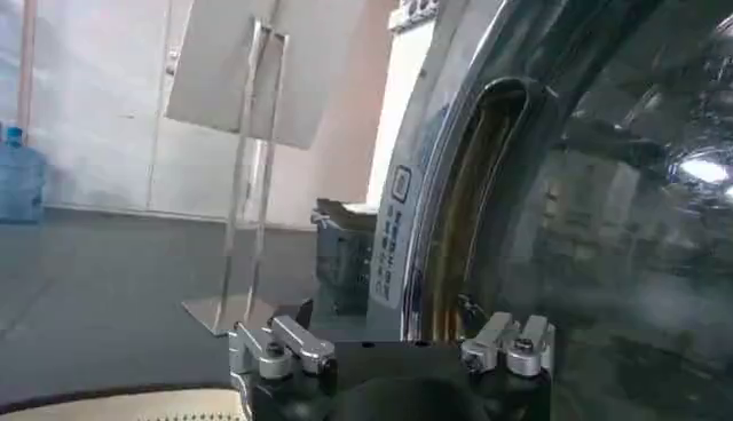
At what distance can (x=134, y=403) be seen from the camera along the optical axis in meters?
0.52

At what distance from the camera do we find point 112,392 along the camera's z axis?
51.7 centimetres

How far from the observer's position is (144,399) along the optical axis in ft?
1.73
